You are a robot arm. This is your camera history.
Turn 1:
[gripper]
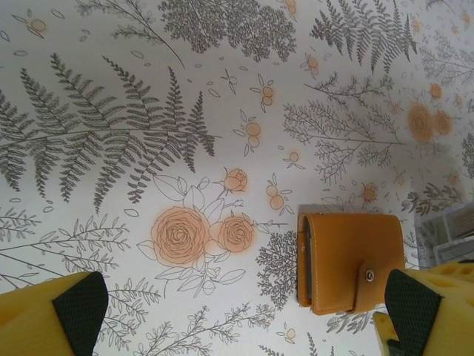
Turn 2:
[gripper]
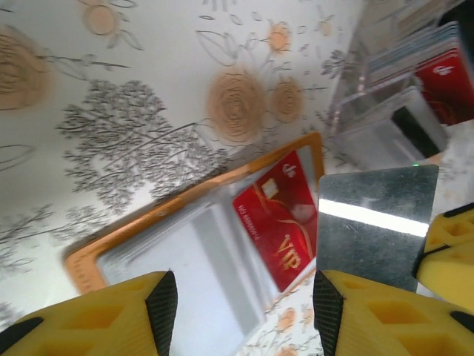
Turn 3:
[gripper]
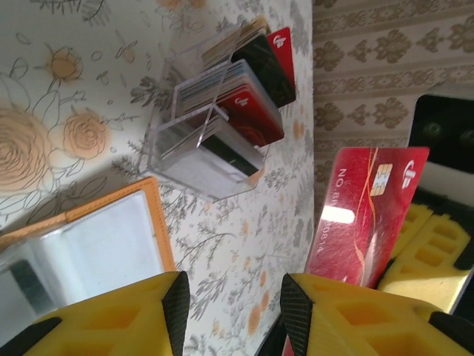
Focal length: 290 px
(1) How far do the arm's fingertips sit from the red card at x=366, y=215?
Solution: About 0.047 meters.
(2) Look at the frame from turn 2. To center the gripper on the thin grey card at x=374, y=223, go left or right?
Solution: Right.
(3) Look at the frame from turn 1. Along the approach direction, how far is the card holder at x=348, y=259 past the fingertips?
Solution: About 0.109 meters.
